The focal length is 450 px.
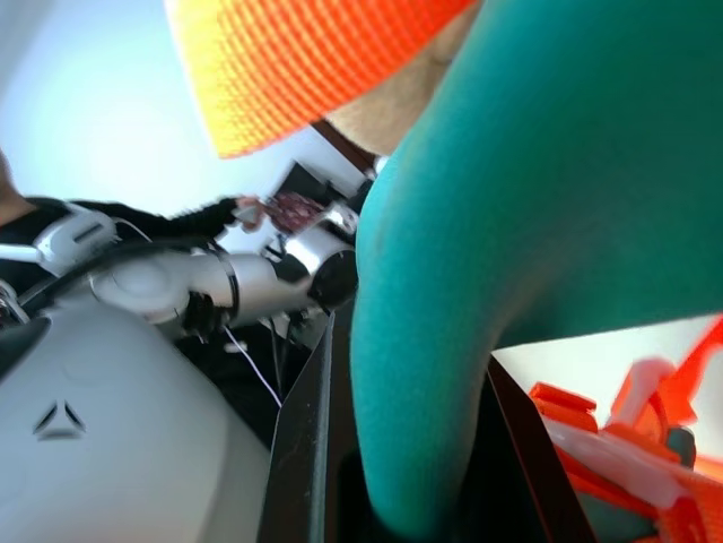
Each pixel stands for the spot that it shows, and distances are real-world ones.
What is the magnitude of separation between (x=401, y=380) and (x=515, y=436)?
0.071ft

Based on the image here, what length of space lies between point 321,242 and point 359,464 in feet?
1.145

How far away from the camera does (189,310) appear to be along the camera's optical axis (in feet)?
1.058

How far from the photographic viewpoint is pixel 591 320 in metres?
0.072

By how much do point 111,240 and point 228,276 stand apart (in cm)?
8.8

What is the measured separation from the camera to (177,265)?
328 mm

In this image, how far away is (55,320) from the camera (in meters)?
0.241

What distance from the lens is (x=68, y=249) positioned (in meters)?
0.288

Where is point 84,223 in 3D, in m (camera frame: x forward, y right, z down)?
(0.304, -0.187, -0.033)

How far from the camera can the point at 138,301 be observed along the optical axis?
29.2cm

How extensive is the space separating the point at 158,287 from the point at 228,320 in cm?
6.6

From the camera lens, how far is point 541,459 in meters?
0.060

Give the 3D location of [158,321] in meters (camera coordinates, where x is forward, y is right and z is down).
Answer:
(0.296, -0.131, 0.034)

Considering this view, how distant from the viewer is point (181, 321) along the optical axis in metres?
0.316

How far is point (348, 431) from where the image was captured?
0.062 metres

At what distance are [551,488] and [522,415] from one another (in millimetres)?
11

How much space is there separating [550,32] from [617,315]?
0.045 m

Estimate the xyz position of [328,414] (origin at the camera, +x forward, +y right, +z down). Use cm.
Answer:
(6.4, -0.4, 2.1)
